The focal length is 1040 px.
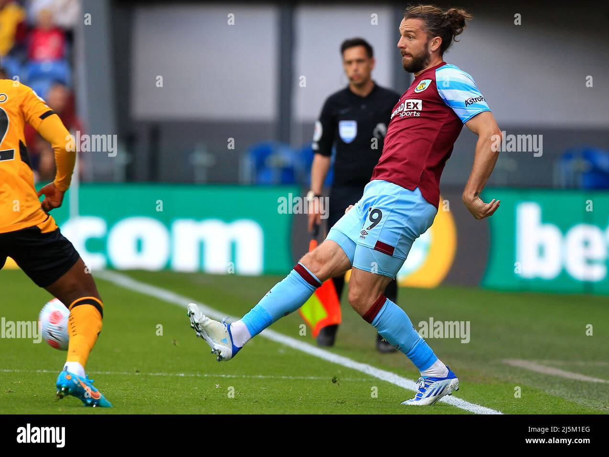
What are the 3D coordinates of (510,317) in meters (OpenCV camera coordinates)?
(2.36, 1.02, 11.93)

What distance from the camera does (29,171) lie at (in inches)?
216

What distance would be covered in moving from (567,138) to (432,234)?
1269 centimetres

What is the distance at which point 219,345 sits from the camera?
530cm

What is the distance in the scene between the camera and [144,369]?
23.2 ft

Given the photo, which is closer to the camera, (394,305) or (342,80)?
(394,305)

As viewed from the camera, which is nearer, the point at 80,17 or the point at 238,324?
the point at 238,324

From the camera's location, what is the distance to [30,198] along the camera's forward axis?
5389mm

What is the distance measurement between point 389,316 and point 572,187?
36.5 ft

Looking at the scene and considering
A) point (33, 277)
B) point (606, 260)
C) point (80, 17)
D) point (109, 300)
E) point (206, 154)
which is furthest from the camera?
point (80, 17)

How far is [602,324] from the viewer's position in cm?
1166

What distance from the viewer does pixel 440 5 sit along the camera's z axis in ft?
80.0

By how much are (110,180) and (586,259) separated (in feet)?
25.1

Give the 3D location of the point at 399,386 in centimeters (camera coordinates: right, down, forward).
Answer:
(60, 100, 658)

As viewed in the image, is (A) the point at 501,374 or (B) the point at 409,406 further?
(A) the point at 501,374

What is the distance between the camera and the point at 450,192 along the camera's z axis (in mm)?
15471

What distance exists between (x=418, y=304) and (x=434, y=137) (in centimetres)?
722

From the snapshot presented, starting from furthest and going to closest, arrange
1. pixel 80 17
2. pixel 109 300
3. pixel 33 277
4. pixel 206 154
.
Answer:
pixel 80 17, pixel 206 154, pixel 109 300, pixel 33 277

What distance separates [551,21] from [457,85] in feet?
72.6

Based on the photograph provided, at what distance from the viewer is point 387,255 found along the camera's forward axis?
5.49m

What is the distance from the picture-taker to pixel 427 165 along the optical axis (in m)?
5.57

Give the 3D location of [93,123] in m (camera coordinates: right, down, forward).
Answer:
(-4.63, -2.30, 22.81)

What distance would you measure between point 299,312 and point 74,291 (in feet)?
16.1
